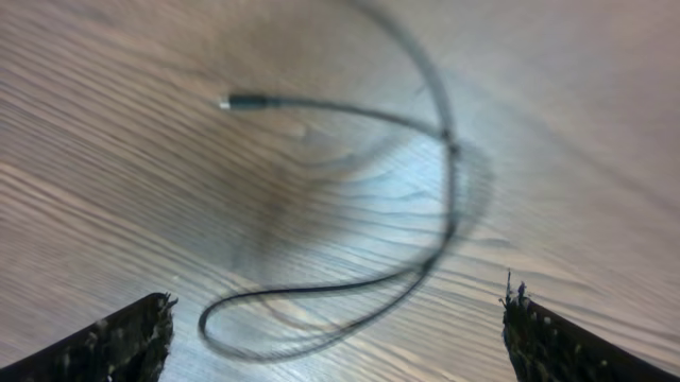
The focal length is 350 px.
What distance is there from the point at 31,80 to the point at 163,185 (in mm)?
106

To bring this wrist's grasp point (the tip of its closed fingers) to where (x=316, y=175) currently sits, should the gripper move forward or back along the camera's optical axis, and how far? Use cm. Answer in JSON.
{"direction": "forward", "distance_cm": 15.3}

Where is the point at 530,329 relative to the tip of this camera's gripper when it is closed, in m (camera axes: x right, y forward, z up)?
(0.046, -0.013, 0.001)

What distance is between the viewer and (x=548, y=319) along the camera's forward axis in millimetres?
77

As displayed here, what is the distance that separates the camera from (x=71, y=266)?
0.25 m

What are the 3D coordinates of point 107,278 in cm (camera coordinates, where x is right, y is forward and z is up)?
(-17.0, 25.0, -6.3)

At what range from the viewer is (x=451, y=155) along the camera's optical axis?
25.3cm

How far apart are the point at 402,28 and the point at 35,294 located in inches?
12.76

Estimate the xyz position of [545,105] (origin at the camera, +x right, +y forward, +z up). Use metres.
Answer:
(0.151, 0.252, 0.064)

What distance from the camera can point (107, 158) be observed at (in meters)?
0.24

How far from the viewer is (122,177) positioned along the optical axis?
9.42 inches

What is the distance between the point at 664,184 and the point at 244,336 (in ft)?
1.15

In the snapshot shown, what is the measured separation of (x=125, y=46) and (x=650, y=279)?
17.17 inches

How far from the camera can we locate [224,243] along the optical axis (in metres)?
0.25

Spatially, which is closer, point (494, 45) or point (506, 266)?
point (494, 45)

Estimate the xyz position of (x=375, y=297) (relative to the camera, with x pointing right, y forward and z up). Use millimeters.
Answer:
(27, 266, -82)

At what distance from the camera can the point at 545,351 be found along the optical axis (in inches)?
3.00

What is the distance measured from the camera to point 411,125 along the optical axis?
0.25m

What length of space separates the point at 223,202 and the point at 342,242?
9.1 centimetres

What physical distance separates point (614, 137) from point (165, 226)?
0.34m

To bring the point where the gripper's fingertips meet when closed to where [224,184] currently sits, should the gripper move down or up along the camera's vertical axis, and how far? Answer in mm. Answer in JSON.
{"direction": "up", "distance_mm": 39}

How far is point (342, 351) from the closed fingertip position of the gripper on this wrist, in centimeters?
19.9

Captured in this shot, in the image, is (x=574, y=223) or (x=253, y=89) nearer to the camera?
(x=253, y=89)

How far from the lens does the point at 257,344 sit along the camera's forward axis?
0.27m

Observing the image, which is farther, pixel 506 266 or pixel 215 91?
pixel 506 266
